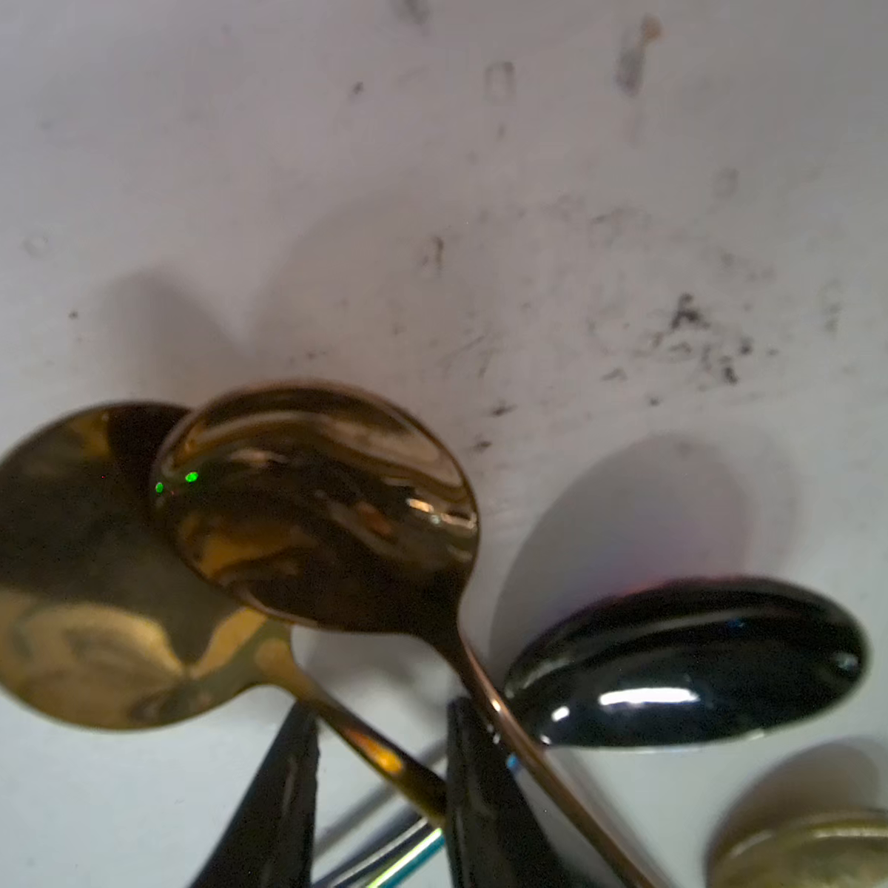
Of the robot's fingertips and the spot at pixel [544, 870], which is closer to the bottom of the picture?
The spot at pixel [544, 870] is nearer the bottom of the picture than the robot's fingertips.
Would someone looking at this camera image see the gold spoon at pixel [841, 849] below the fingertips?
Yes.
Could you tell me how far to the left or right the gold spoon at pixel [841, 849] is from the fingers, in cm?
Roughly 9.9 cm to the right.
